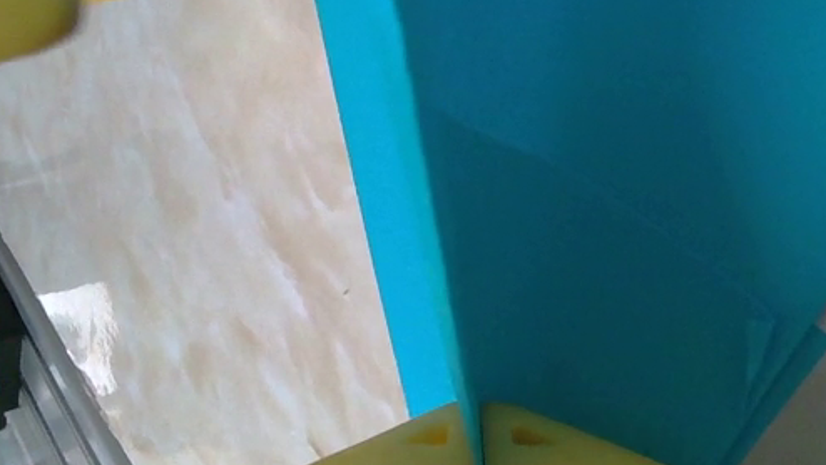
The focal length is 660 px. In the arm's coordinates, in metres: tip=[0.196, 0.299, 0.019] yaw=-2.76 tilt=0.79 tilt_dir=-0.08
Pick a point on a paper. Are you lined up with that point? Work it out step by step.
Paper: pixel (657, 82)
Where the gripper would land if it went straight down: (513, 418)
Error right in the image ≈ 0.022 m
Error up in the image ≈ 0.049 m
Image right, in the arm's axes = (cos(yaw), sin(yaw)) = (cos(-2.76), sin(-2.76)) = (-0.928, -0.372)
Image up, in the arm's axes = (-sin(yaw), cos(yaw)) = (0.372, -0.928)
Move = error right × image right + error up × image up = 0.022 × (-0.928, -0.372) + 0.049 × (0.372, -0.928) = (-0.002, -0.054) m
Target = tip + move = (0.196, 0.299) + (-0.002, -0.054) = (0.194, 0.245) m
Length of the move = √((-0.002)² + (-0.054)²) = 0.054 m
Lined up (within 0.02 m)? 0.054 ≥ 0.02, so no
